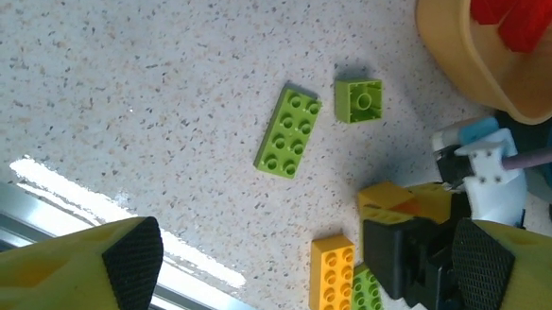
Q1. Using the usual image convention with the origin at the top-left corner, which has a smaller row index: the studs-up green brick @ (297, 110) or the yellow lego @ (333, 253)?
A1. the studs-up green brick

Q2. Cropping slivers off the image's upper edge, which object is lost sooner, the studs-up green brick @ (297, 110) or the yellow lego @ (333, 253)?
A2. the studs-up green brick

